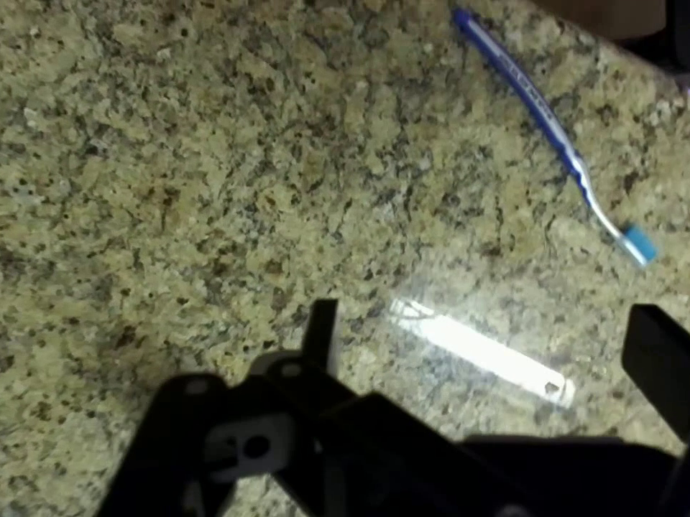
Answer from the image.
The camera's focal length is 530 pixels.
Work out how far the surface at <433, 250> is from the camera's viewpoint. Report lengths in millimeters.
=> 324
camera to the surface at <349, 160> distance pls
Report lengths in millimeters.
=> 322
Looking at this photo, what's the depth of the surface at <599, 150>? Report lengths in millimeters.
=> 299
What's the distance from my viewpoint to the surface at <550, 264>? Report lengths in millimeters.
=> 315
How far away from the viewer does the surface at <117, 34> sit? Report lengths in millimeters.
=> 324
Estimate the distance between the camera and the surface at <648, 431>. Report lengths in millimeters.
=> 328
